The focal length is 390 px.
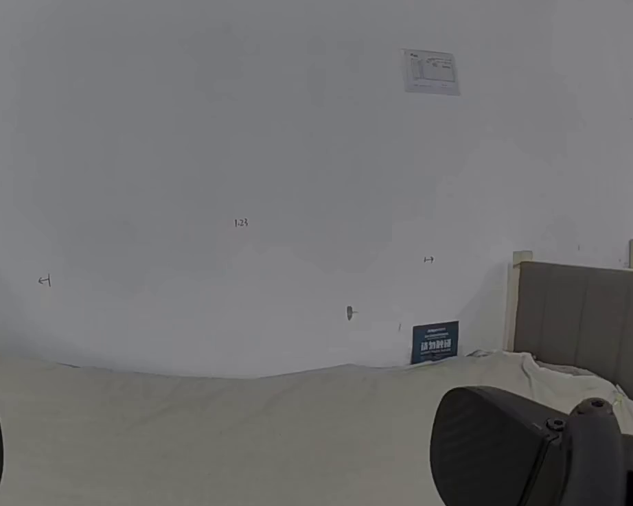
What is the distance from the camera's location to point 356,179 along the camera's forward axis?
1.208 meters

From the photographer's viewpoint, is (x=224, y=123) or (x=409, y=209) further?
(x=409, y=209)

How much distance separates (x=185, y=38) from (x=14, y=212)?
2.701 ft

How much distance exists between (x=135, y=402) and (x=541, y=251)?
143.2 centimetres

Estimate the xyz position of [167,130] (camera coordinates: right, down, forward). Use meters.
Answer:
(-0.449, -0.375, 1.082)

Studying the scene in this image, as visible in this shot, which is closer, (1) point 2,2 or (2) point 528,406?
(2) point 528,406

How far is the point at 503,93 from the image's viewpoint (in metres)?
1.304

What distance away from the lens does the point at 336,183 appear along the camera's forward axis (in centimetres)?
119.6

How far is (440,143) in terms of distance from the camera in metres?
1.259

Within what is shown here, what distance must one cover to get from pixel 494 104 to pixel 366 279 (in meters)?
0.795

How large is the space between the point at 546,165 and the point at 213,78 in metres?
1.273

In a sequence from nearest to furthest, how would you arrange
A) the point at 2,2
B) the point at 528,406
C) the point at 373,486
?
1. the point at 528,406
2. the point at 373,486
3. the point at 2,2

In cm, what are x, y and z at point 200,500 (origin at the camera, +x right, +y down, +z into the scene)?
(-15.6, 39.8, 52.5)

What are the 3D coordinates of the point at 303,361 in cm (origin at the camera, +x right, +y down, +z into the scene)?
(-3.2, 34.0, 120.4)

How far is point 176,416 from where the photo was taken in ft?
2.629

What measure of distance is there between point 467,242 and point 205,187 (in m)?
0.884

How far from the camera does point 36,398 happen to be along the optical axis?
2.402ft

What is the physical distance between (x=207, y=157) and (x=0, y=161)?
0.732 meters

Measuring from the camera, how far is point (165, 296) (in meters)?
1.110

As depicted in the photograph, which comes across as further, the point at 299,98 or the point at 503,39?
the point at 503,39

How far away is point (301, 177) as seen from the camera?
1173 millimetres

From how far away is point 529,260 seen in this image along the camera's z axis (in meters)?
1.244

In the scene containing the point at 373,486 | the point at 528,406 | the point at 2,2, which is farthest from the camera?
the point at 2,2
